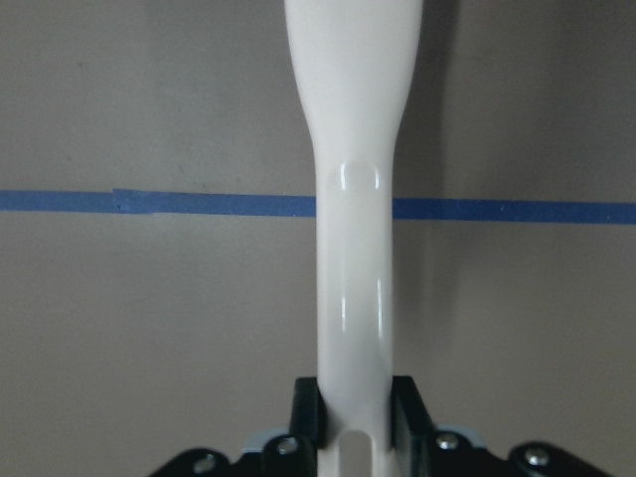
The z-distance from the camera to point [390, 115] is 14 cm.
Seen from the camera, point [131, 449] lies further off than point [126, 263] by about 5 cm.
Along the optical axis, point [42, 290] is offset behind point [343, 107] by 9 cm.
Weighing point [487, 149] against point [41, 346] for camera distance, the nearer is point [487, 149].
